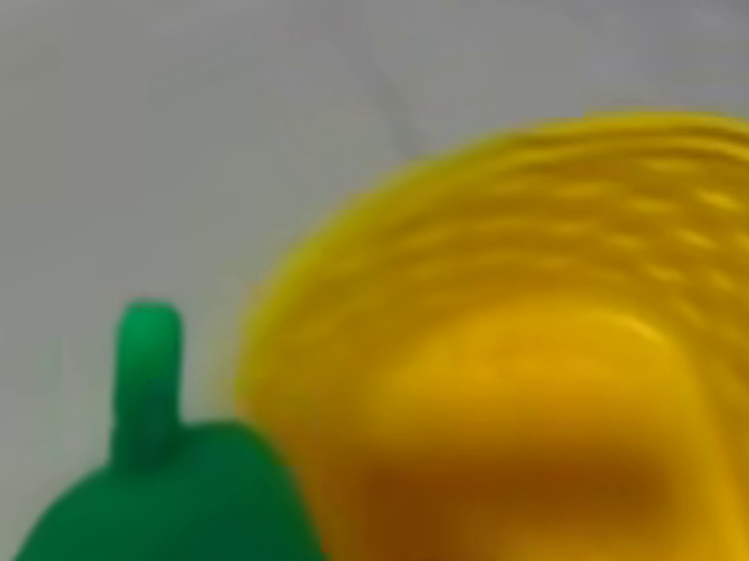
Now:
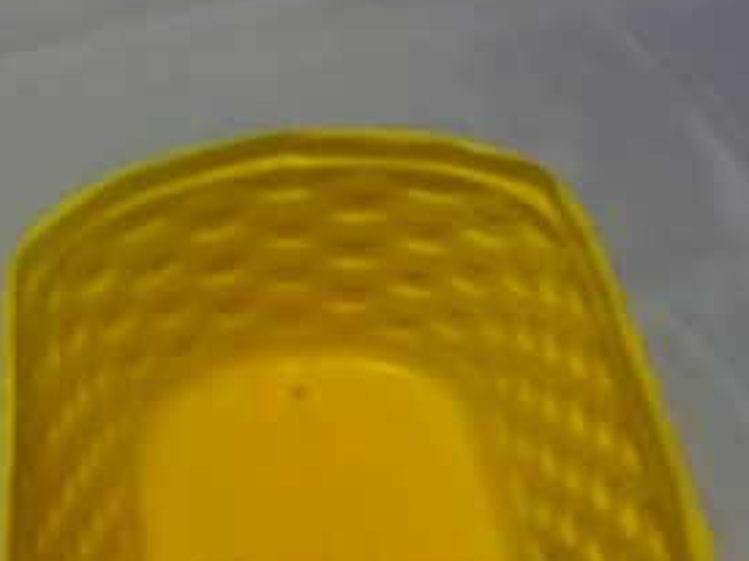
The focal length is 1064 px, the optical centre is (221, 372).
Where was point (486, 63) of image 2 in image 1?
out of view
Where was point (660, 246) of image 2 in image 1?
out of view
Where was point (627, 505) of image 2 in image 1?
out of view
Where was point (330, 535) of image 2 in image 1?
[575, 516]
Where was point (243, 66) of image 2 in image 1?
out of view
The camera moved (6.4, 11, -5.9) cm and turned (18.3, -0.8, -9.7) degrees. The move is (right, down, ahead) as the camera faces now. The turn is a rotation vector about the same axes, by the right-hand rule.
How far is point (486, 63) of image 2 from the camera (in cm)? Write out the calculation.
Same point in image 1: out of view, so can't triangulate
Depth ≈ 49.5 cm
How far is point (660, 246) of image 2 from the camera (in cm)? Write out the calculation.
Same point in image 1: out of view, so can't triangulate
Depth ≈ 41.8 cm
